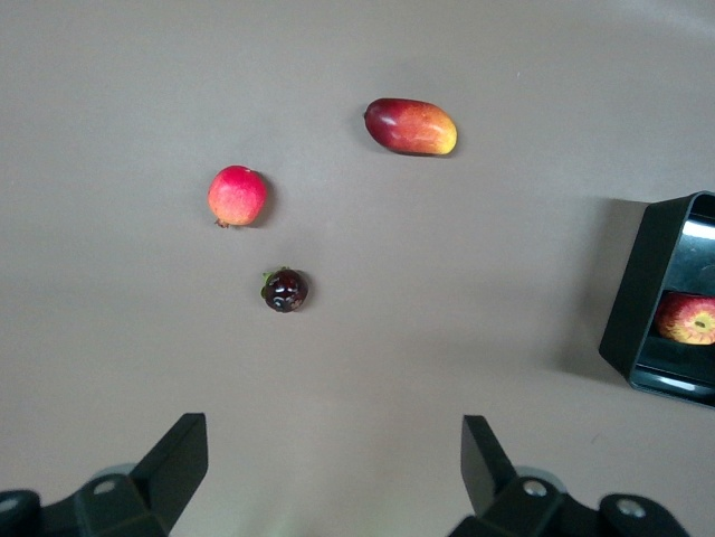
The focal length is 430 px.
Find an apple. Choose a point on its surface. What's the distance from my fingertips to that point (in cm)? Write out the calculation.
Where the fingertips would meet: at (333, 437), depth ≈ 16.4 cm
Apple: at (687, 319), depth ≈ 53.7 cm
Forward = object depth - fingertip depth = 53.7 - 16.4 = 37.3 cm
Right of the fingertips ≈ 41.9 cm
Down from the fingertips ≈ -0.5 cm
Distance = sqrt(forward^2 + right^2 + down^2) = sqrt(37.3^2 + 41.9^2 + (-0.5)^2) = 56.1 cm
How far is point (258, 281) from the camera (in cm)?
64.3
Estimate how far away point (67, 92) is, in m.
0.63
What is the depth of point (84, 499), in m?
0.10
